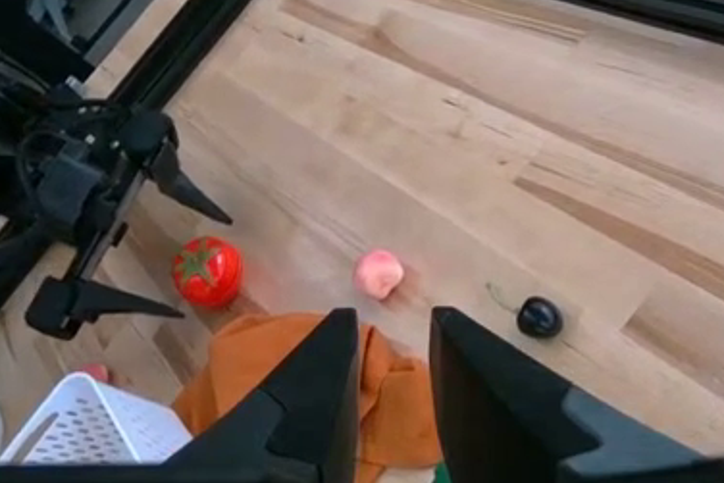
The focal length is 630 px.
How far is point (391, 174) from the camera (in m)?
0.474
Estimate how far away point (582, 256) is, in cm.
37.1
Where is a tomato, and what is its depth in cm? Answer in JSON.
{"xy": [206, 266], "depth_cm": 47.2}
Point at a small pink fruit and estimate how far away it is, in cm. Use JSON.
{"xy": [378, 270], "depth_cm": 41.8}
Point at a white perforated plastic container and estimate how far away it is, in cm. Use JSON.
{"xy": [79, 410], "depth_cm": 42.4}
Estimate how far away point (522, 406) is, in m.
0.068
